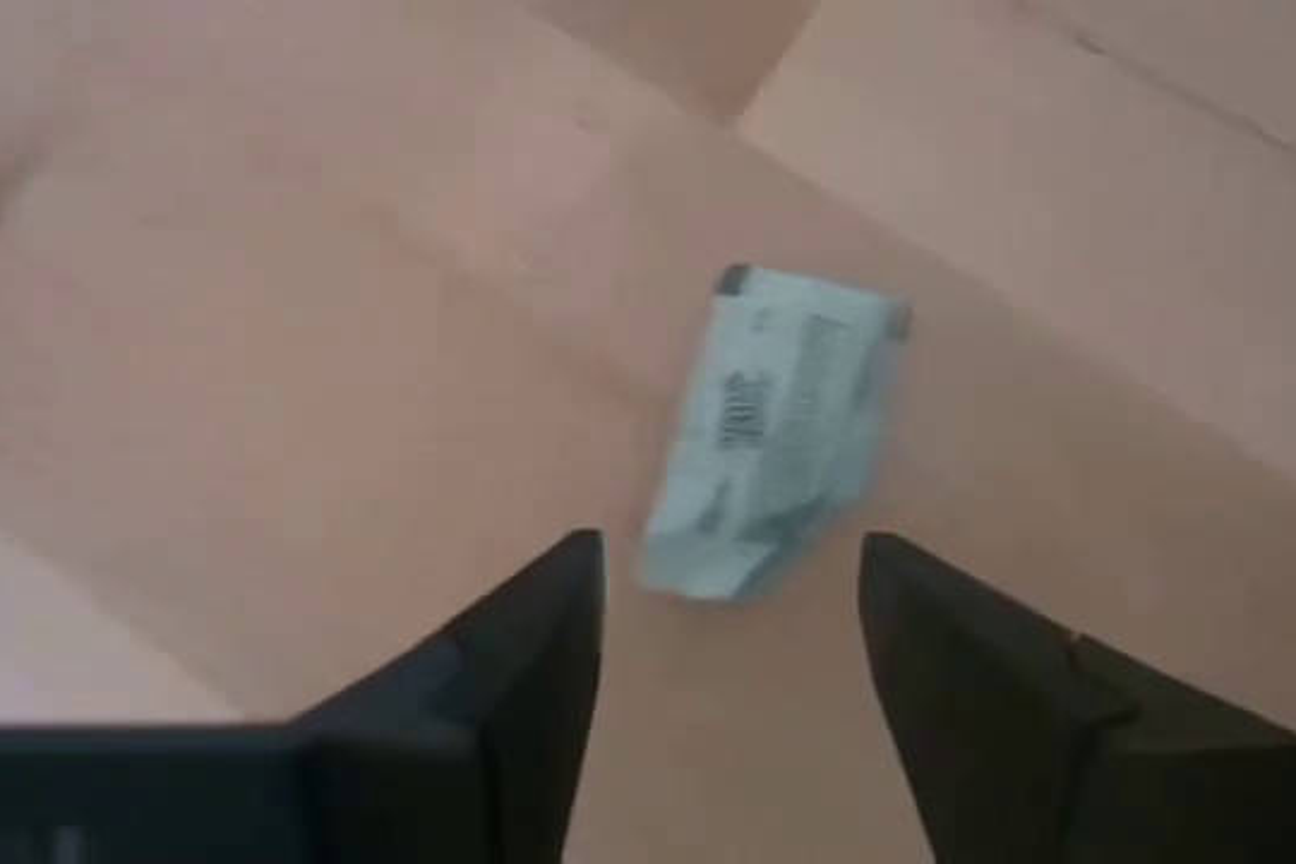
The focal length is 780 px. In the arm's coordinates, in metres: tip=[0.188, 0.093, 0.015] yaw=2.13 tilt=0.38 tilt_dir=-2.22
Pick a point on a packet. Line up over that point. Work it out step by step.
Packet: pixel (769, 433)
Where the gripper would land: (749, 535)
Error right in the picture ≈ 0.004 m
Error up in the picture ≈ 0.019 m
Picture right, in the arm's axes = (cos(yaw), sin(yaw)) = (cos(2.13), sin(2.13)) = (-0.531, 0.848)
Picture up, in the arm's axes = (-sin(yaw), cos(yaw)) = (-0.848, -0.531)
Move = error right × picture right + error up × picture up = 0.004 × (-0.531, 0.848) + 0.019 × (-0.848, -0.531) = (-0.018, -0.007) m
Target = tip + move = (0.188, 0.093) + (-0.018, -0.007) = (0.170, 0.086) m
Distance to move = √((-0.018)² + (-0.007)²) = 0.019 m
Lined up already (within 0.02 m)? 0.019 < 0.02, so yes
